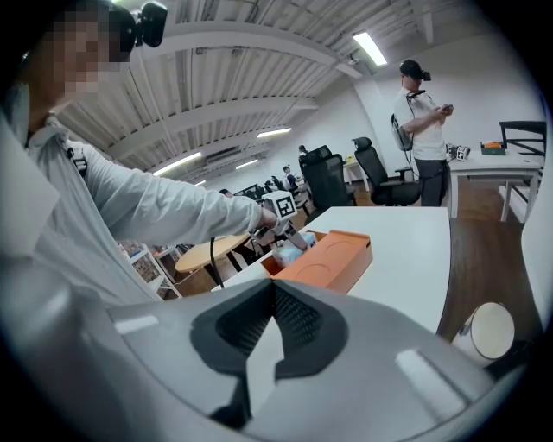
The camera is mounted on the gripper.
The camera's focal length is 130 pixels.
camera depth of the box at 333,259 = 30.0 cm
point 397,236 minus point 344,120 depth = -276.2 cm
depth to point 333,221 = 63.9 cm
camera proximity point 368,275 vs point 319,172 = point 368,275
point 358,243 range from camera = 30.6 cm
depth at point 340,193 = 140.1 cm
